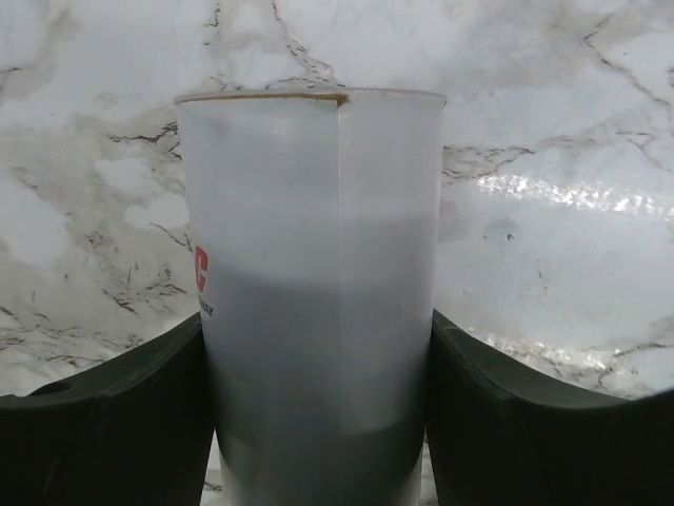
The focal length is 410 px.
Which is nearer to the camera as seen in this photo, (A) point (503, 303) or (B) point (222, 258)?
(B) point (222, 258)

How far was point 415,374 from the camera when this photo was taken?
0.109 meters

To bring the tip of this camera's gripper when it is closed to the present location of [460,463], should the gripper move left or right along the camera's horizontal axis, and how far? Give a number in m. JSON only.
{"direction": "right", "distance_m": 0.033}

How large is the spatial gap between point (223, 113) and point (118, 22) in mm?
105

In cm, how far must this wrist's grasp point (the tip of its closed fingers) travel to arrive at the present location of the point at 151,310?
8.0

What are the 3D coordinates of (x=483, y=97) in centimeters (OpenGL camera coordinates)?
(5.2, 5.8, -14.7)

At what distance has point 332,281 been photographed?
89mm

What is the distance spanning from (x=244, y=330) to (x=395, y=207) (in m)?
0.044

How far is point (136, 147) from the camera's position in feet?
0.525

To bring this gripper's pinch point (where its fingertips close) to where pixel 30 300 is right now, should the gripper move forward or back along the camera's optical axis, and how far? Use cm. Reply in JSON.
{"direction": "forward", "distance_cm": 3.1}

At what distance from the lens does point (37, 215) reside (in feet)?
0.557

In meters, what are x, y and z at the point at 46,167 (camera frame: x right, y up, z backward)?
(-0.118, 0.037, -0.164)

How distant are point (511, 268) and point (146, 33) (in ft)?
0.536

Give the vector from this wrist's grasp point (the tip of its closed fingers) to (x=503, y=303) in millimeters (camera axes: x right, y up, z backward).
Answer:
(72, 1, -16)

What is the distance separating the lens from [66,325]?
0.596 feet

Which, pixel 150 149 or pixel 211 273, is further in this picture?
pixel 150 149

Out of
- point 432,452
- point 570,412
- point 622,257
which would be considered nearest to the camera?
point 570,412

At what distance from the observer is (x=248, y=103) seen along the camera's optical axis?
0.080 meters

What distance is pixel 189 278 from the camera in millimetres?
172

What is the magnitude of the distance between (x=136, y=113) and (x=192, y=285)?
7.0cm

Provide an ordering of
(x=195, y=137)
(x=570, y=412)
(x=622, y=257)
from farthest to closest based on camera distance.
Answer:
(x=622, y=257) > (x=195, y=137) > (x=570, y=412)

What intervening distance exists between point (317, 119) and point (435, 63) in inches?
3.46

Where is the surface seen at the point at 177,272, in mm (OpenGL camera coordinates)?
(-68, -6, -172)

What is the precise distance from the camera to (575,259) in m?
0.159

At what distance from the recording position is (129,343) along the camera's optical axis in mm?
182

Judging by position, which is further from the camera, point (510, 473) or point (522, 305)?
point (522, 305)

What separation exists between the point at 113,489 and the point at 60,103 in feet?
0.490
